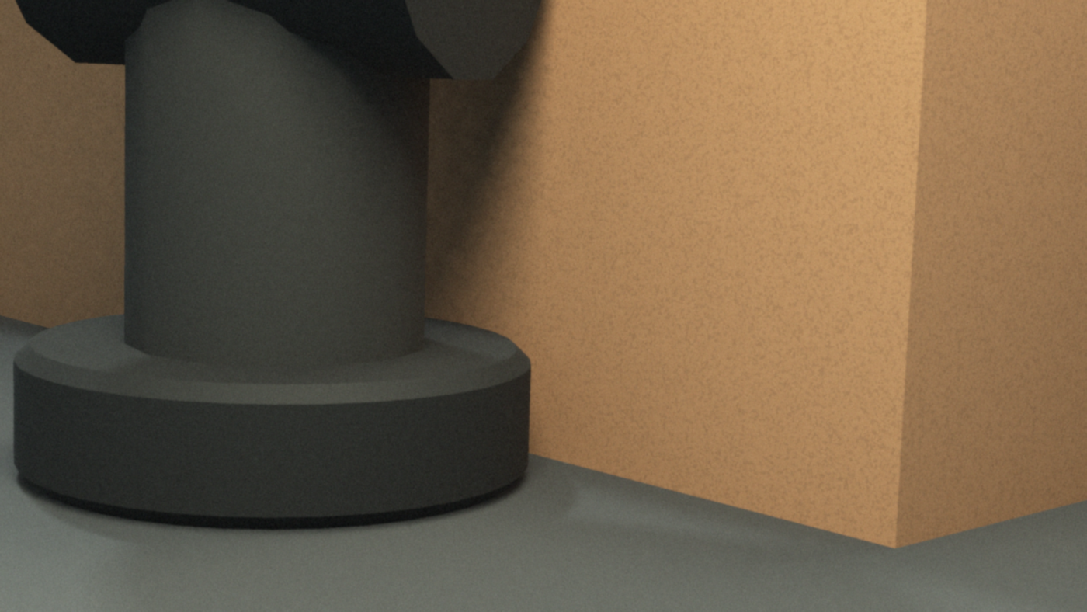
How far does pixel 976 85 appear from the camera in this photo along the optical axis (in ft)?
1.546

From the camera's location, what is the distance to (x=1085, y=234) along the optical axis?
1.680 feet

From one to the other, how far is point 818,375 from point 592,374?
0.079 meters

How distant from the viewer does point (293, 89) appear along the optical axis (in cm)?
48.1

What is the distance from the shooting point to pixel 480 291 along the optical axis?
575 mm

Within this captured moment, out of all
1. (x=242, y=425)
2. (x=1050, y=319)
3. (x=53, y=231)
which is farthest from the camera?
(x=53, y=231)

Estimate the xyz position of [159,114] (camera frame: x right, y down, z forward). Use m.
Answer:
(-0.095, -0.047, 0.491)

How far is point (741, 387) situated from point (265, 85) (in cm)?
14.1

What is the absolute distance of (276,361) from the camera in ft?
1.605

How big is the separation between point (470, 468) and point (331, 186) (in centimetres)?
7.8

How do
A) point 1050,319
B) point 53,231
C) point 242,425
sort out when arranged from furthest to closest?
point 53,231 → point 1050,319 → point 242,425

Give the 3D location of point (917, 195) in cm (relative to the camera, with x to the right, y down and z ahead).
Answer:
(8.7, -2.6, 46.1)

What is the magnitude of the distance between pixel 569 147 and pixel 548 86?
0.061 feet

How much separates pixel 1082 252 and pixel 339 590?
0.217 m

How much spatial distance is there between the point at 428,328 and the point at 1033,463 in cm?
17.0

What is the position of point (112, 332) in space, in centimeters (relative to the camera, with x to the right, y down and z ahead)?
(-11.6, 0.7, 53.3)

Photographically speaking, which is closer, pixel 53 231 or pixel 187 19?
pixel 187 19

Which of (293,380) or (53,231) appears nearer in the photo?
(293,380)

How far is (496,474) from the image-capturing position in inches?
19.73

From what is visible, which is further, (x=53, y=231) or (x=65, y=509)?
(x=53, y=231)

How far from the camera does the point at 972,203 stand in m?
0.476

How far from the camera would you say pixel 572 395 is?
0.550 m

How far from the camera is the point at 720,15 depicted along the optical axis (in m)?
0.500
